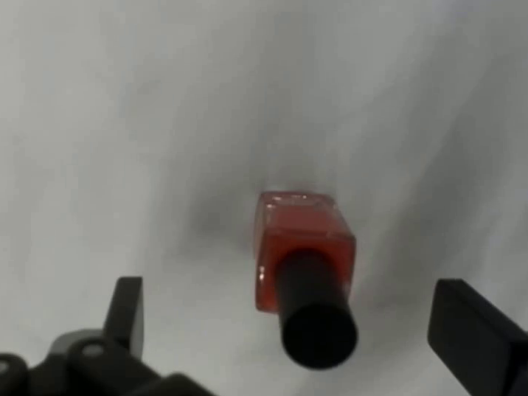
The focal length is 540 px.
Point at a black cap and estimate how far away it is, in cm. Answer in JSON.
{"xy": [317, 320], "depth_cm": 12.5}
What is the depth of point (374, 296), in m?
0.202
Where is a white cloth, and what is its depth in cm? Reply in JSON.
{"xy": [12, 123], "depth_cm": 20.0}
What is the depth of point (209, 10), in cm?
18.0
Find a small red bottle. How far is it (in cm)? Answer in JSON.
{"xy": [304, 239], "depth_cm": 15.5}
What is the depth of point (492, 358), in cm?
12.9
